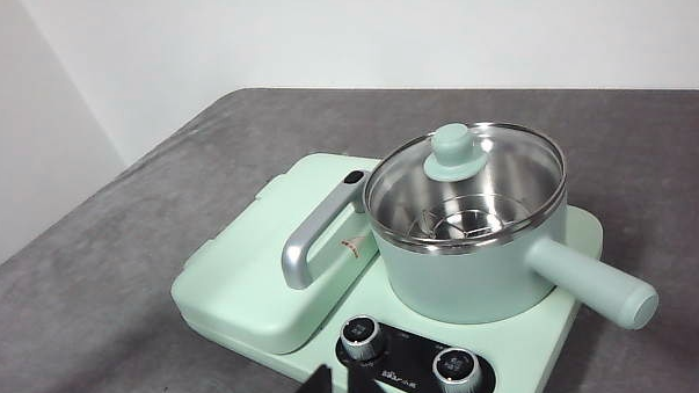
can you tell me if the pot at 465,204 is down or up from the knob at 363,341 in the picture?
Up.
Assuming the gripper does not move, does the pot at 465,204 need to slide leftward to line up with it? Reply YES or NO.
YES.
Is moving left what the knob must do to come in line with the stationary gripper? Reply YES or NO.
YES.
